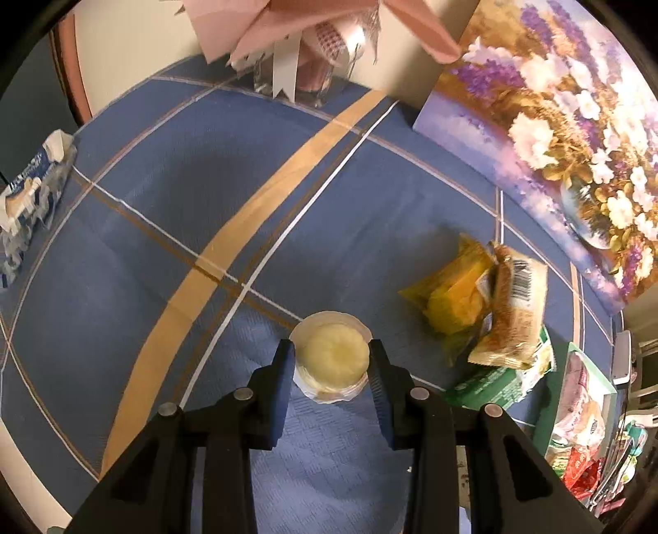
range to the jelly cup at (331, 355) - 11.6 centimetres
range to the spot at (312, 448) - 14.0 centimetres
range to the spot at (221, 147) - 21.6 centimetres
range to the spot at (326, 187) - 21.9 centimetres
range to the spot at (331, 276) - 18.8 centimetres
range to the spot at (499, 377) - 15.2 centimetres
